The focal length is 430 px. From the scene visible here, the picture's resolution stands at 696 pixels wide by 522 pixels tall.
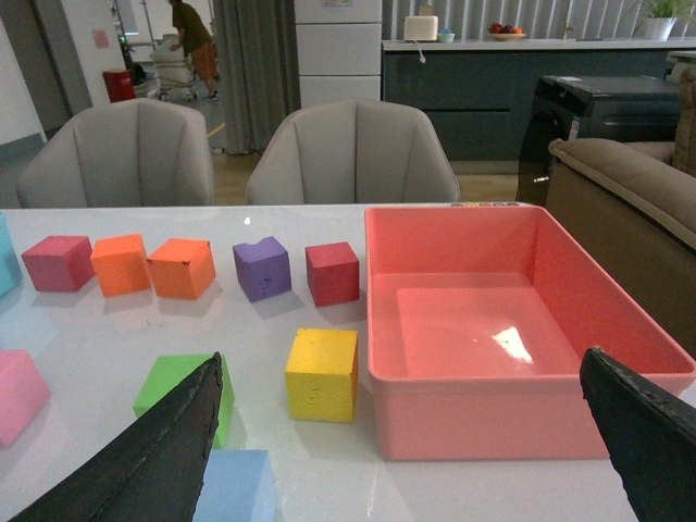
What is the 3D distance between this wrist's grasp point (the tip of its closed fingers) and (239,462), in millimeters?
243

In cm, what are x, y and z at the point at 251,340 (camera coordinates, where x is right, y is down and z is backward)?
(-11.6, 8.9, -51.6)

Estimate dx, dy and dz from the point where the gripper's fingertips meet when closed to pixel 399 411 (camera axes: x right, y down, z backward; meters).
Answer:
(0.031, 0.089, -0.230)

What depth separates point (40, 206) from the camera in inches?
41.28

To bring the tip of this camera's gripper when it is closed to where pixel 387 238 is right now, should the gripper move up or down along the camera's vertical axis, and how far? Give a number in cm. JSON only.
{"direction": "up", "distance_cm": 6.1}

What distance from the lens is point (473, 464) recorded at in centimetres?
36.8

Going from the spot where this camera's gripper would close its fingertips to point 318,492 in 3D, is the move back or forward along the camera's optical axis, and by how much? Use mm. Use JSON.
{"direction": "forward", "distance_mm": 250}

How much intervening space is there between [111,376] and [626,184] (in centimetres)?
141.6

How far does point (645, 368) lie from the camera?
1.212 ft

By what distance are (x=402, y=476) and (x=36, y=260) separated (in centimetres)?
55.6

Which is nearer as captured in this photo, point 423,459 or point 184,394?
point 184,394

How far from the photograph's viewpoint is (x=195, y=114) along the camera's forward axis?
1056mm

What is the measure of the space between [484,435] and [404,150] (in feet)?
2.587

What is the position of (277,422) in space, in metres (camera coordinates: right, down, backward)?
(-0.068, 0.149, -0.411)

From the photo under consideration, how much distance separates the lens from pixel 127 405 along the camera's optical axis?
430 mm

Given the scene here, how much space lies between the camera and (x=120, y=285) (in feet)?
1.952

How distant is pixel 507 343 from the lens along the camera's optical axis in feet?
1.640

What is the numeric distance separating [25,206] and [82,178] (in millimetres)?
142

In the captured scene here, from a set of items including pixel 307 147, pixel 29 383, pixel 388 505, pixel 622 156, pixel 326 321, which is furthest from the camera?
pixel 622 156

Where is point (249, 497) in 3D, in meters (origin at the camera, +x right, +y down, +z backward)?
(-0.064, 0.149, -0.276)

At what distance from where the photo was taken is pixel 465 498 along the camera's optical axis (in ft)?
1.125

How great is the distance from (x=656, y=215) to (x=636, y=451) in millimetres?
1324

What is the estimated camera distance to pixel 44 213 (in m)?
0.865

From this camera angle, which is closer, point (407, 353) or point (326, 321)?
point (407, 353)

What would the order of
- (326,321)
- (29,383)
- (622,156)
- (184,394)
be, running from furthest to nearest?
(622,156) → (326,321) → (29,383) → (184,394)

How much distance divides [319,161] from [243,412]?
0.733 metres
